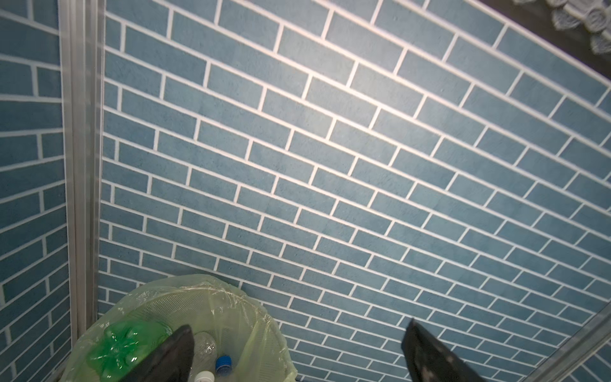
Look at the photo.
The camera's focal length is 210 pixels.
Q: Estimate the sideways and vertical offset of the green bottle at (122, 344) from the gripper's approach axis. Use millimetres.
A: 233mm to the left, 192mm down
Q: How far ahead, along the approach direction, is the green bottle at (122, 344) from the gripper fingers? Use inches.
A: 4.8in
